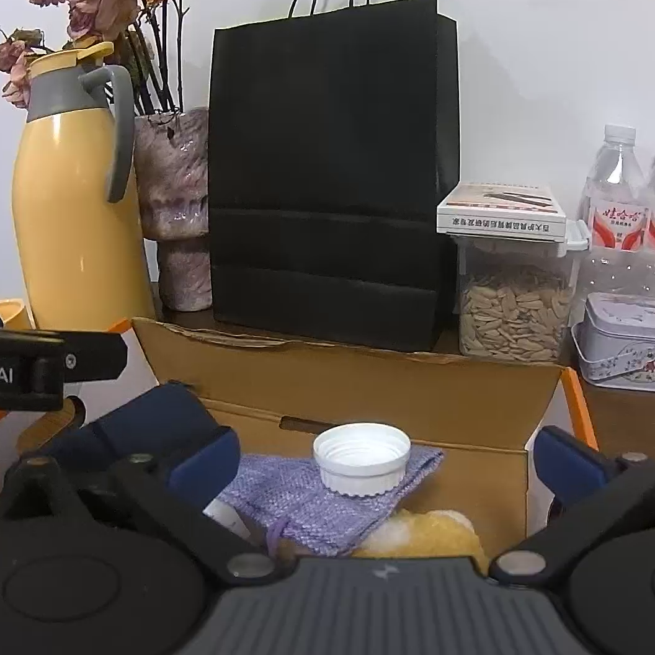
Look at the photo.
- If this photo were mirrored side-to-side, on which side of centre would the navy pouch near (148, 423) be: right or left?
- right
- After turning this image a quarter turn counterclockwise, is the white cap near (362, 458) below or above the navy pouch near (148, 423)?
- above
